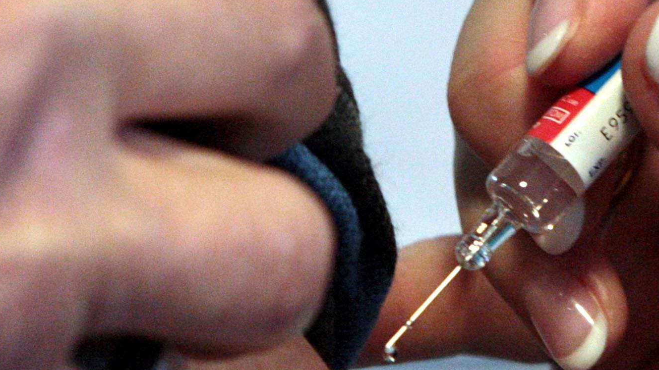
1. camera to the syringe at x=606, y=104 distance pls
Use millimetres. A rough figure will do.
approx. 212 mm
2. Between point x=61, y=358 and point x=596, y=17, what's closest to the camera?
point x=61, y=358
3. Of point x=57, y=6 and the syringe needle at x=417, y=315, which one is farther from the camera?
the syringe needle at x=417, y=315
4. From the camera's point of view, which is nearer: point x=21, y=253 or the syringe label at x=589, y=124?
point x=21, y=253
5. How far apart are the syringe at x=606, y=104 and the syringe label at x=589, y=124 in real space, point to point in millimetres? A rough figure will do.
approx. 3 mm
